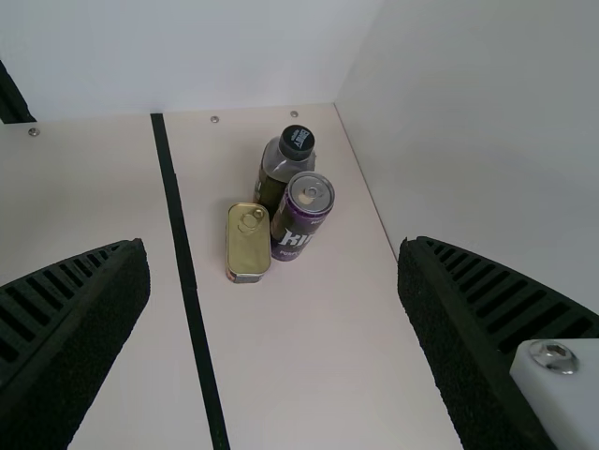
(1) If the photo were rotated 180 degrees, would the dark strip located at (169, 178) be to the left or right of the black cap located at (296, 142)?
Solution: right
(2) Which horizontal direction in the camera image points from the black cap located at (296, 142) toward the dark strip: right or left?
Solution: left
